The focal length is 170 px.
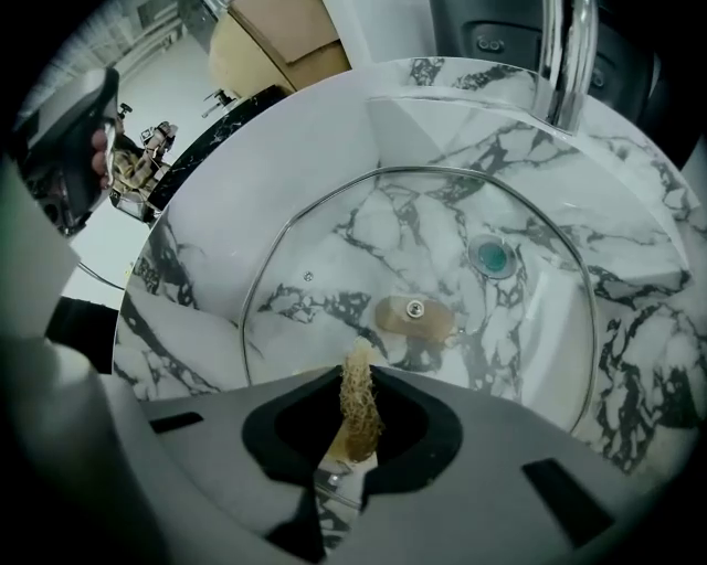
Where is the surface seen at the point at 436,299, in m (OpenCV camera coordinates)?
(0.082, 0.016, 0.159)

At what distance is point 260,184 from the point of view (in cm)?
13.3

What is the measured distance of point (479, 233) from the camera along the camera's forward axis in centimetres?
17.1

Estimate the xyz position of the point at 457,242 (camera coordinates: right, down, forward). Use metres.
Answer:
(0.120, -0.049, 0.176)

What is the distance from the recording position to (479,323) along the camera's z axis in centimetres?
13.8

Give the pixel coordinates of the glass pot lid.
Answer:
[363,238]

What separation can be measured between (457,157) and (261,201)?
208 mm

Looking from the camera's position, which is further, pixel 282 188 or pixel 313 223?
pixel 313 223

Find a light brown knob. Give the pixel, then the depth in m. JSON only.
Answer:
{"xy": [415, 319], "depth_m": 0.126}

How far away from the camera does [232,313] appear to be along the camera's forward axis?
18.5 centimetres

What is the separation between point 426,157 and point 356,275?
167mm

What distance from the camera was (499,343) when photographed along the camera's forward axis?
125 millimetres

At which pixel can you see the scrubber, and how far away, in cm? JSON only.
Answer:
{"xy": [359, 403], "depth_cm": 8.8}

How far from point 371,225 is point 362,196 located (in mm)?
62

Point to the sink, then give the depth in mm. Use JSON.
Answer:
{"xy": [210, 232], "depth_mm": 122}

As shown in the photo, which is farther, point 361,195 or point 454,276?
point 361,195

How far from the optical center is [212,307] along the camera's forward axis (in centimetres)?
15.9

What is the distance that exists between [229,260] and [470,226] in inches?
11.01

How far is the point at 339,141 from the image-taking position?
0.521 feet

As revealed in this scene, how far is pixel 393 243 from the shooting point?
0.199 meters

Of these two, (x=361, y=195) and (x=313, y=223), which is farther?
(x=361, y=195)
